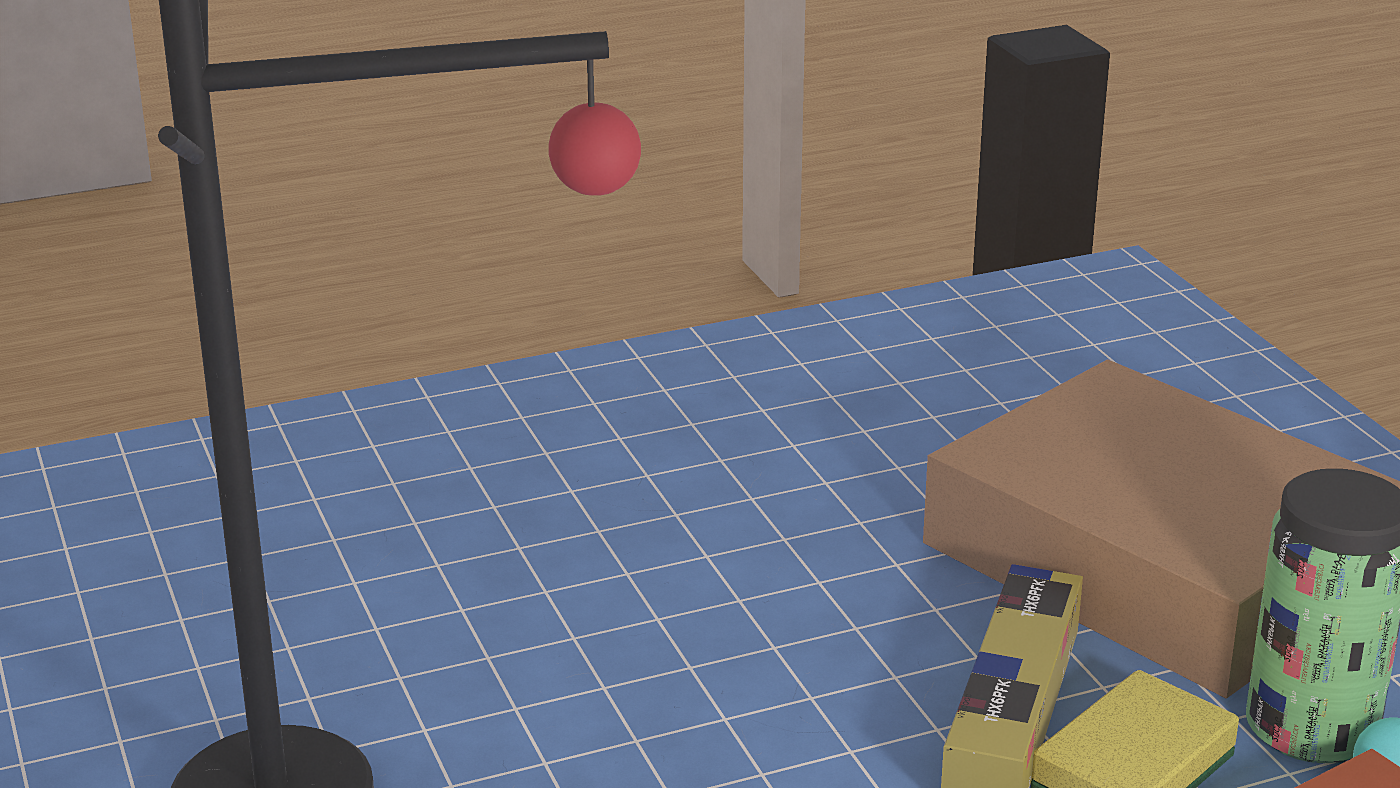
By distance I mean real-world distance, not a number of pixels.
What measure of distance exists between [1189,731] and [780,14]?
7.304 feet

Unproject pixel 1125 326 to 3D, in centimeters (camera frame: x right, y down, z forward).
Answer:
(31.6, -5.0, 167.6)

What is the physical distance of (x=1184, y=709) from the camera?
1.221 meters

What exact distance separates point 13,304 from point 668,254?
1.030 m

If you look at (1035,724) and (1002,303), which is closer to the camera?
(1035,724)

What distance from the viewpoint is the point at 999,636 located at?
1.257m

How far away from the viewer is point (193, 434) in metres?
1.537

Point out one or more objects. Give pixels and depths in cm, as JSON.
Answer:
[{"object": "sponge", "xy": [1138, 740], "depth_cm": 119.7}, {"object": "box", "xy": [1129, 512], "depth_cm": 132.4}]

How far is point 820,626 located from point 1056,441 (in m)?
0.194

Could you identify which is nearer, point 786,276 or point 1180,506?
point 1180,506

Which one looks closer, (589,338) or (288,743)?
(288,743)

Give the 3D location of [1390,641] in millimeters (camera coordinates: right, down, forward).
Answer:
(364, 130, 1189)

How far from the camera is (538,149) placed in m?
4.046

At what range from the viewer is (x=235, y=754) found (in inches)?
47.54

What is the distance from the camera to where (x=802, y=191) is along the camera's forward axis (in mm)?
3880

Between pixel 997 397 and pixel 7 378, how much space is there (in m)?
2.102

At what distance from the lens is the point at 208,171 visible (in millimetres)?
1012

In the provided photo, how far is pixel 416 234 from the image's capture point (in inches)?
146.80
